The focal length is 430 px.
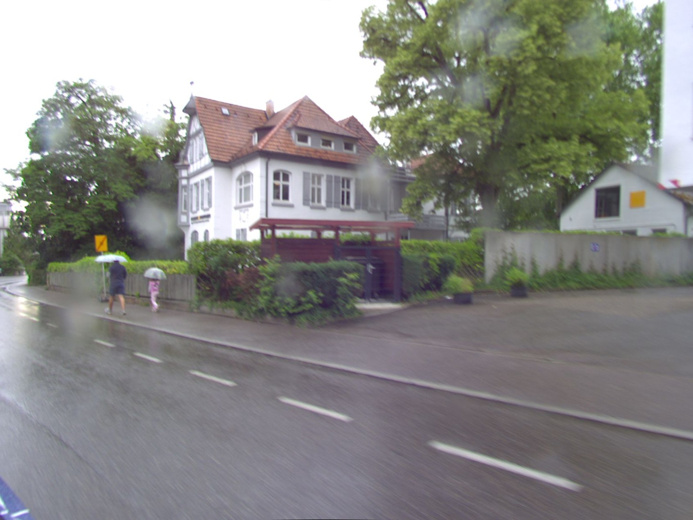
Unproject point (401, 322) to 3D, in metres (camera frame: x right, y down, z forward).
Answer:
(1.22, 1.35, 9.75)

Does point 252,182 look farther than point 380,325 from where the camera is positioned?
Yes

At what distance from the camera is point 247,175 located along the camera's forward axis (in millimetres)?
26747

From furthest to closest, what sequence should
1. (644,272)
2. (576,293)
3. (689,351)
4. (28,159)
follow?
(28,159), (644,272), (576,293), (689,351)

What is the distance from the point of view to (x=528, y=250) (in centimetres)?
1680

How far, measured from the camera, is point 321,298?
10.1 m

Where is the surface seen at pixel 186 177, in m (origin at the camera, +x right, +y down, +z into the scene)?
(-11.97, -6.01, 31.78)

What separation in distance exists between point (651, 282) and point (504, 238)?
6977mm

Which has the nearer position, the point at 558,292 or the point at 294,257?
the point at 294,257

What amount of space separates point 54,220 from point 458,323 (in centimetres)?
3109

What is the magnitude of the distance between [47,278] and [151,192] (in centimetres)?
1329

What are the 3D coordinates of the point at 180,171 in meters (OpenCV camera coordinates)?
(-12.46, -6.45, 31.92)

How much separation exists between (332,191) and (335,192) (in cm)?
21

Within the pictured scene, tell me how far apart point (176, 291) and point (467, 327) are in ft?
30.6

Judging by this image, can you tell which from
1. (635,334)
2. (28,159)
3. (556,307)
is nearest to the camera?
(635,334)

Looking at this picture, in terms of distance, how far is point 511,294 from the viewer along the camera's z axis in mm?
14739

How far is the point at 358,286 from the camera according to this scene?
395 inches

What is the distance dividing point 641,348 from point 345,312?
6.06m

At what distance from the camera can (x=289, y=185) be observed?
30.9m

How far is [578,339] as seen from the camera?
7325mm

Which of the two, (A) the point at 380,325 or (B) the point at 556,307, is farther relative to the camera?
(B) the point at 556,307

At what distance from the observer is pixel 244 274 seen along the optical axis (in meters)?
11.1

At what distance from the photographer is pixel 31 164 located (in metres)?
31.3
